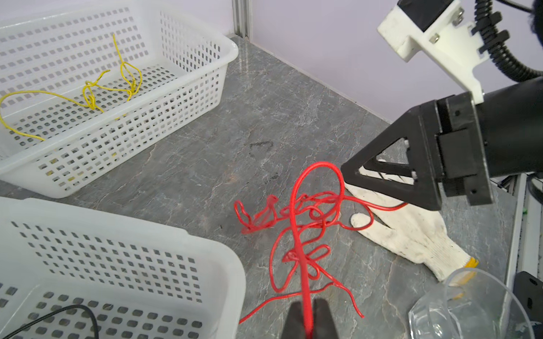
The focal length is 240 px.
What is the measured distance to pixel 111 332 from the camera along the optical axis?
266mm

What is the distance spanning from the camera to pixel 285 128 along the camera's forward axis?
0.46 m

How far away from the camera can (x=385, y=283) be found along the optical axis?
0.30 metres

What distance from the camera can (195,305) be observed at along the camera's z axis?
0.27 m

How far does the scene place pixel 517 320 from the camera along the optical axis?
200 millimetres

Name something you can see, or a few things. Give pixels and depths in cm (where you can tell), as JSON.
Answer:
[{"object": "baskets", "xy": [109, 213]}, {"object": "red cable", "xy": [292, 222]}, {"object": "glove", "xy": [414, 237], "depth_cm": 32.4}, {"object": "cup", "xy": [478, 324], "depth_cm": 23.8}]

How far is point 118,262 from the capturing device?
0.25 metres

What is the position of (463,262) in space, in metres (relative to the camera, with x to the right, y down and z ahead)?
(0.267, 0.121, 0.301)

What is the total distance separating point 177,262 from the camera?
0.761 feet

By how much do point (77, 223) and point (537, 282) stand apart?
548 mm

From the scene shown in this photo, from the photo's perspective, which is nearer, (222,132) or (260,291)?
(260,291)

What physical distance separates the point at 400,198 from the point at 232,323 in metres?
0.15

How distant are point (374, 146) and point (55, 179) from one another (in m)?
0.36

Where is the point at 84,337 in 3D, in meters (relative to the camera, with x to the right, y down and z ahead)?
(-0.181, 0.155, 0.263)

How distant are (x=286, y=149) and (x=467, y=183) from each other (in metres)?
0.31

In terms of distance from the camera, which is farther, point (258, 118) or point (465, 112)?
point (258, 118)

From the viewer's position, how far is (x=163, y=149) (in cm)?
41.9

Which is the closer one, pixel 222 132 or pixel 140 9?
pixel 222 132
